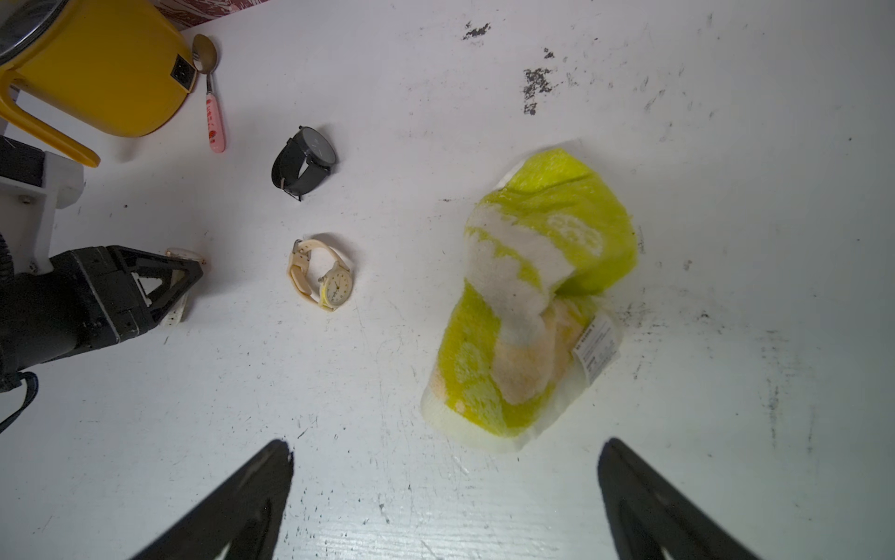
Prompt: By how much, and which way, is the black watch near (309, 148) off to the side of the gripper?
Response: The lateral move that lines the hand up with the black watch near (309, 148) is 128 mm to the left.

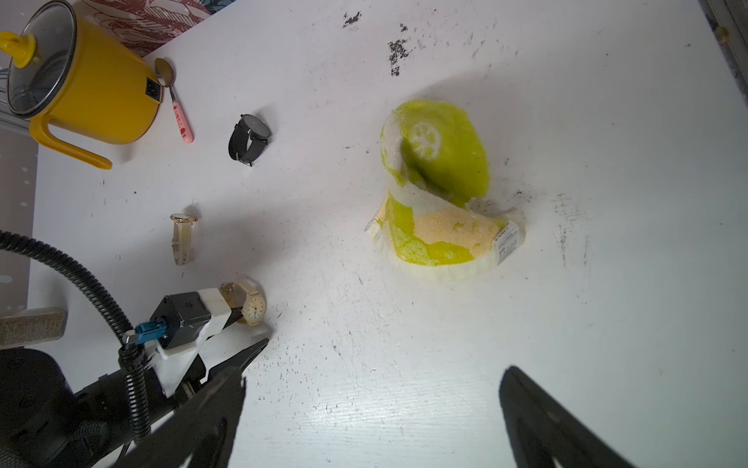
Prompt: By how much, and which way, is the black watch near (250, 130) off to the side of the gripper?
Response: The lateral move that lines the hand up with the black watch near (250, 130) is 167 mm to the left.

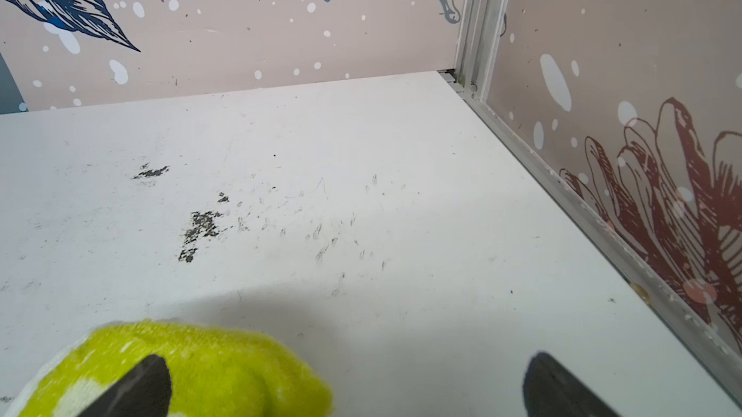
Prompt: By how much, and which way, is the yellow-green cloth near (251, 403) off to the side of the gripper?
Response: The lateral move that lines the hand up with the yellow-green cloth near (251, 403) is 33 mm to the left.

